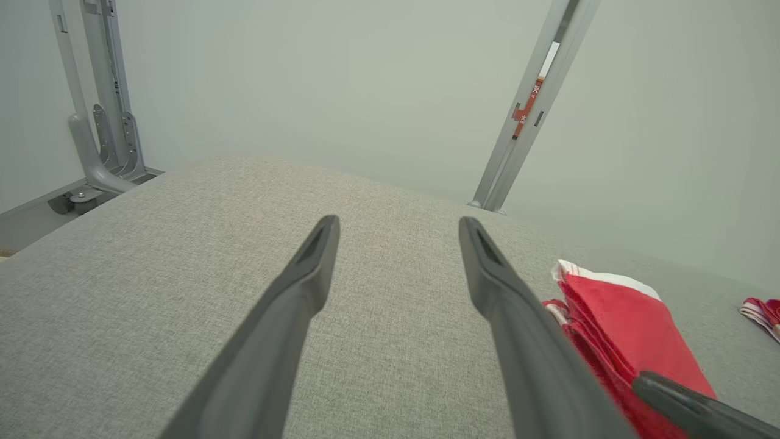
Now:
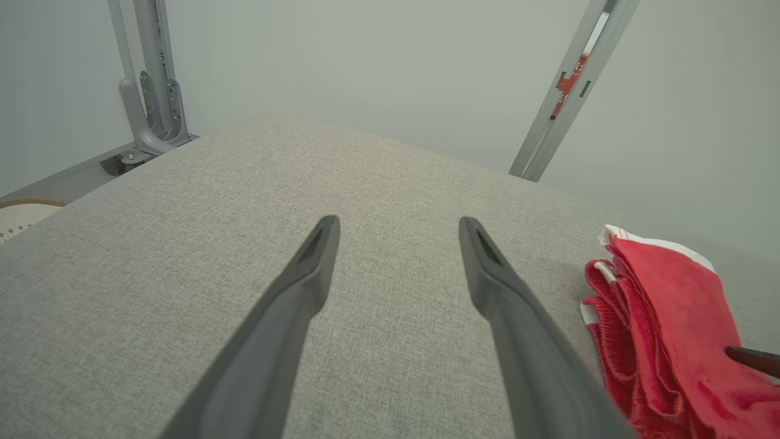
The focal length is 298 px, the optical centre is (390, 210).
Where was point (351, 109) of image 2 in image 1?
[315, 140]
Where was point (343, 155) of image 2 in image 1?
[298, 197]
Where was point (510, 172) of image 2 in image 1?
[474, 198]
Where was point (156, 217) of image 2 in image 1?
[84, 281]
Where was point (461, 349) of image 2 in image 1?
[411, 413]
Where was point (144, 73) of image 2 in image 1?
[97, 106]
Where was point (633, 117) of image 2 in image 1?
[584, 144]
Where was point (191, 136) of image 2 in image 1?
[148, 170]
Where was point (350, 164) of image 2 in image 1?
[305, 207]
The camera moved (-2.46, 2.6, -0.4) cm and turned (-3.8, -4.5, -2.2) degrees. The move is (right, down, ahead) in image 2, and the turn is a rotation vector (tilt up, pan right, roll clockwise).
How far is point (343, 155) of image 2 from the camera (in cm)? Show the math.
In image 1: (298, 197)
Lens distortion: small
Corrected for the turn = (298, 197) rotated by (3.8, 4.5, 2.2) degrees = (324, 175)
Parallax in y = 175 - 155 = 20 px
Pixels from centre = 175 - 210 = -35 px
Depth = (focal length * move down - pixels from centre * move ahead) / parallax = (298 * 2.6 - (-35) * (-0.4)) / 20 = (774.8 - 14) / 20 = 760.8 / 20 = 38.0 cm
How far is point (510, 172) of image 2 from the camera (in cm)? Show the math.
In image 1: (474, 198)
Lens distortion: small
Corrected for the turn = (474, 198) rotated by (3.8, 4.5, 2.2) degrees = (501, 181)
Parallax in x = 501 - 510 = -9 px, too small to triangulate
Depth ≈ 76.5 cm
